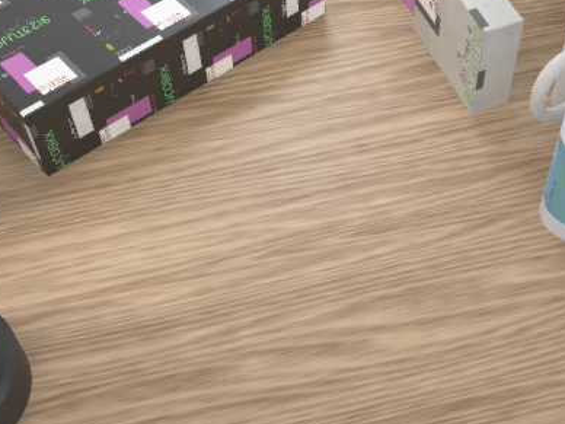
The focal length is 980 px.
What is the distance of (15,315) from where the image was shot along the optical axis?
0.588 metres

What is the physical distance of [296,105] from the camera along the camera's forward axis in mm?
674

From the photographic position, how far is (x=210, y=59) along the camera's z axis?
0.676 m

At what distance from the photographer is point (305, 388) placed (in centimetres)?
54.9

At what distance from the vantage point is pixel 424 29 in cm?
69.4

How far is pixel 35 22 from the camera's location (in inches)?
25.50

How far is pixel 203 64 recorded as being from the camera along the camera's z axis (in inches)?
26.56

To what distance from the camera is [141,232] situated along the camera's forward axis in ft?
2.028
